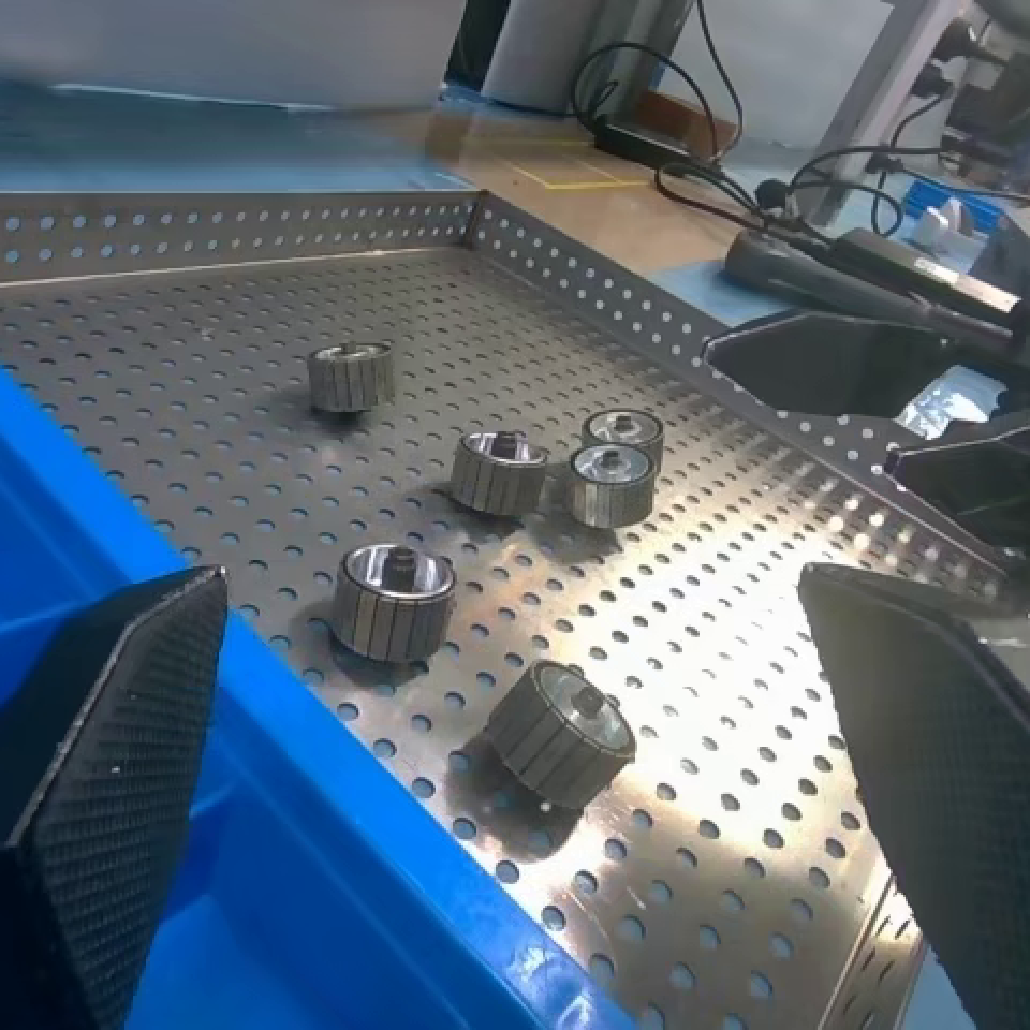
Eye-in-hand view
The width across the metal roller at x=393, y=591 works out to 3 centimetres.
